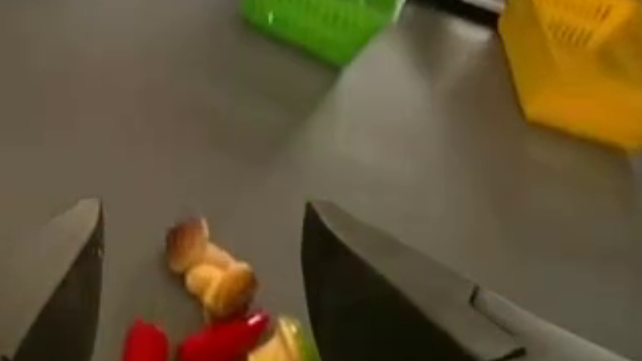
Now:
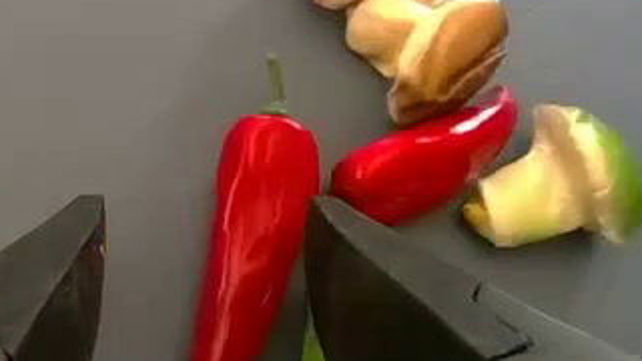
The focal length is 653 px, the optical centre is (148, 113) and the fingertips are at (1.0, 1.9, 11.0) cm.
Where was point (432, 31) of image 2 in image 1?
[219, 282]
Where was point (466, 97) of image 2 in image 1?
[237, 313]
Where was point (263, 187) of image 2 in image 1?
[144, 355]
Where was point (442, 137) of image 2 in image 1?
[229, 332]
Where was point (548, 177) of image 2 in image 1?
[278, 351]
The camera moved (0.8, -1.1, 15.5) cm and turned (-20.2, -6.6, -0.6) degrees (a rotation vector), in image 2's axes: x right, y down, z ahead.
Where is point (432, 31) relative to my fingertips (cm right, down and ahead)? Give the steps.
Same point in image 1: (219, 282)
Lens distortion: small
Corrected for the turn = (219, 282) rotated by (20.2, 6.6, 0.6) degrees = (294, 50)
Parallax in x = 294 - 432 = -138 px
Pixels from centre = 294 - 148 = 146 px
Depth = (focal length * move right - pixels from centre * move ahead) / parallax = (653 * 0.8 - 146 * 15.5) / (-138) = (522.4 - 2263) / (-138) = -1740.6 / (-138) = 12.6 cm
Right of the camera = (x - centre x) * depth / focal length = (432 - 148) * 12.6 / 653 = 5.5 cm
Down from the camera = (y - centre y) * depth / focal length = (31 - 113) * 12.6 / 653 = -1.6 cm
From the fingertips = (right, down, depth) - fingertips = (5.5, -1.6, 12.6) - (1.0, 1.9, 11.0) = (4.5, -3.5, 1.6) cm
Between the fingers? no
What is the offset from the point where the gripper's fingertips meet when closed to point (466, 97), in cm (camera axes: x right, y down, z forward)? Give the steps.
Same point in image 1: (237, 313)
Lens distortion: small
Corrected for the turn = (237, 313) rotated by (20.2, 6.6, 0.6) degrees = (309, 80)
Parallax in x = 309 - 466 = -157 px
Pixels from centre = 309 - 148 = 161 px
Depth = (focal length * move right - pixels from centre * move ahead) / parallax = (653 * 0.8 - 161 * 15.5) / (-157) = (522.4 - 2495.5) / (-157) = -1973.1 / (-157) = 12.6 cm
Right of the camera = (x - centre x) * depth / focal length = (466 - 148) * 12.6 / 653 = 6.1 cm
Down from the camera = (y - centre y) * depth / focal length = (97 - 113) * 12.6 / 653 = -0.3 cm
From the fingertips = (right, down, depth) - fingertips = (6.1, -0.3, 12.6) - (1.0, 1.9, 11.0) = (5.1, -2.2, 1.6) cm
Between the fingers? no
